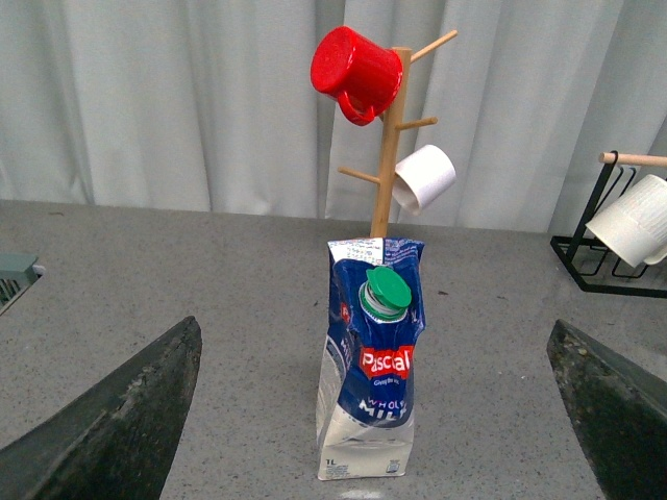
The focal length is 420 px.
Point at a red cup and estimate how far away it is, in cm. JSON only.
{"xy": [360, 73], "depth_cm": 40.4}
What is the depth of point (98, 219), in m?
0.675
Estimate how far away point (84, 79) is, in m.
0.600
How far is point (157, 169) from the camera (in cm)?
67.4
